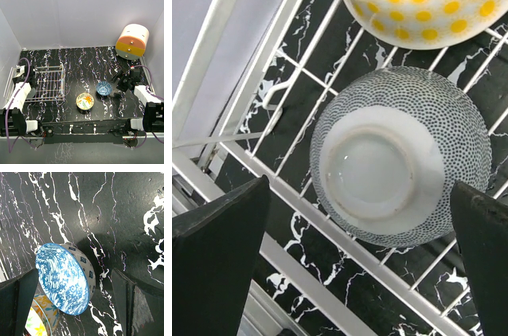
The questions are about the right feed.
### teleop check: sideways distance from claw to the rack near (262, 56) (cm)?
Left: 7.5 cm.

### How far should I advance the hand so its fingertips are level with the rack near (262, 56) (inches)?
4.8 in.

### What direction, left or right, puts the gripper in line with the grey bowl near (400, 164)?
Right.

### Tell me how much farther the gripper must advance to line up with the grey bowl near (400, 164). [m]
0.006 m.

